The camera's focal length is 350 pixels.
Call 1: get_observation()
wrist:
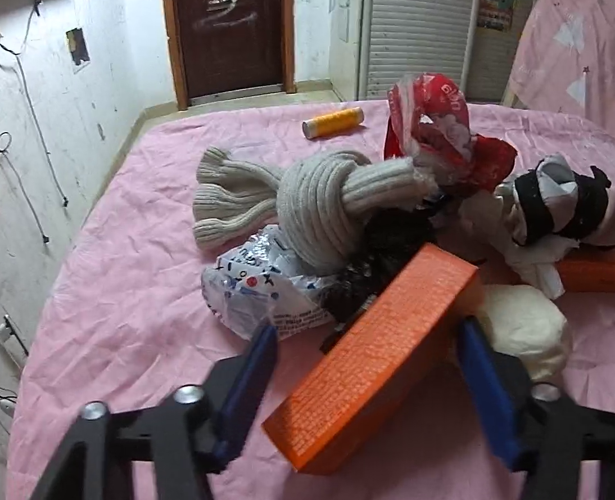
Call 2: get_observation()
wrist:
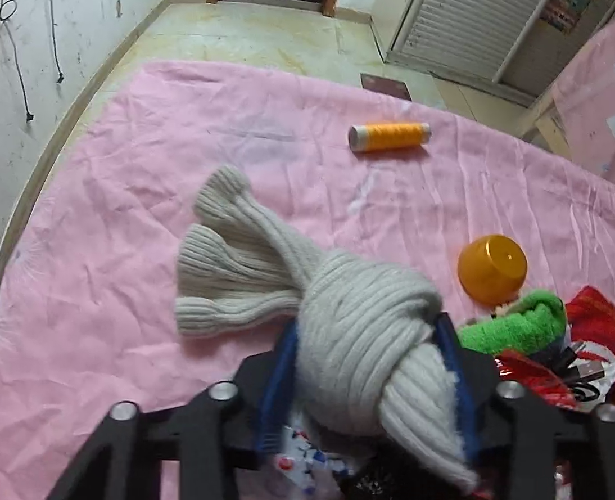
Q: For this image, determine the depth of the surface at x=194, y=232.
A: 0.139 m
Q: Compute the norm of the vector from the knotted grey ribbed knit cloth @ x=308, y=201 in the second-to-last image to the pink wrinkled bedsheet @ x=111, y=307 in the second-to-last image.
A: 0.125 m
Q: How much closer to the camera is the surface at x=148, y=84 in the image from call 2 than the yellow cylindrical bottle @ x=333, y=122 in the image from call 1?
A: 0.078 m
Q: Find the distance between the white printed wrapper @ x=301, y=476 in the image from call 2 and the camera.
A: 0.084 m
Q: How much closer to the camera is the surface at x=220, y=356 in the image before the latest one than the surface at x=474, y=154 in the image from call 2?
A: 0.087 m
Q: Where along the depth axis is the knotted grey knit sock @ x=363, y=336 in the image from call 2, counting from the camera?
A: 0.097 m
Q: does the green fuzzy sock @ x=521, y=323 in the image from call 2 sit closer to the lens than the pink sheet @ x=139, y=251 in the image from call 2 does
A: yes
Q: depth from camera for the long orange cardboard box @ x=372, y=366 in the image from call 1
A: 0.103 m
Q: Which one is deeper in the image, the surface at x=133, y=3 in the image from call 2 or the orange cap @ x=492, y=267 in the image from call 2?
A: the surface at x=133, y=3 in the image from call 2
